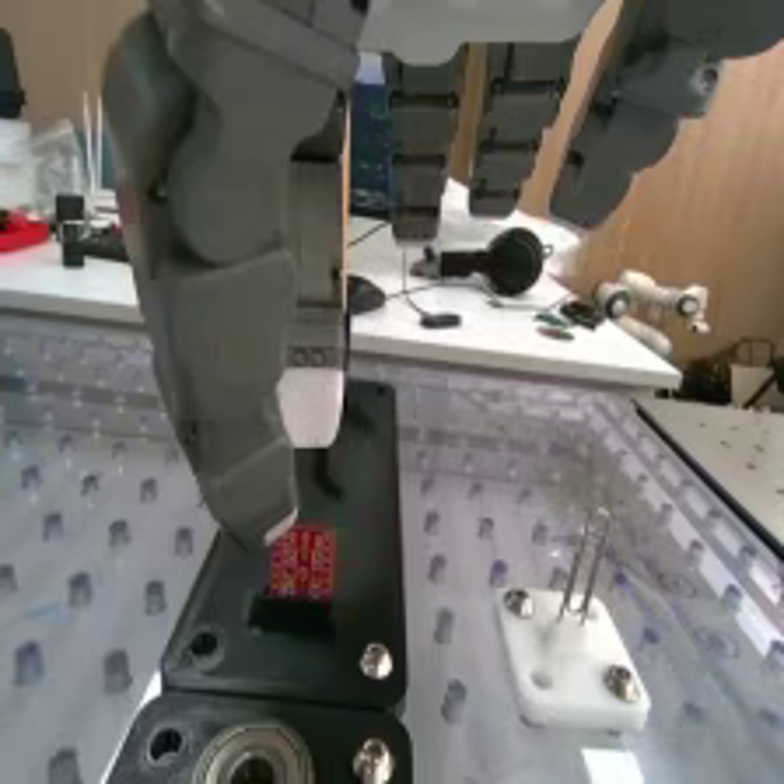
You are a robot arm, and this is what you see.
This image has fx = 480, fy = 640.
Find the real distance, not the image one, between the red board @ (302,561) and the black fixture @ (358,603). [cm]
I'd say 2.2 cm.

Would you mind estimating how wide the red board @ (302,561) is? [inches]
Just about 0.7 in.

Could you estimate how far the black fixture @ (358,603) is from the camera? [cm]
I'd say 15.3 cm.

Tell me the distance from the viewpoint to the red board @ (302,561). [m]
About 0.144 m.

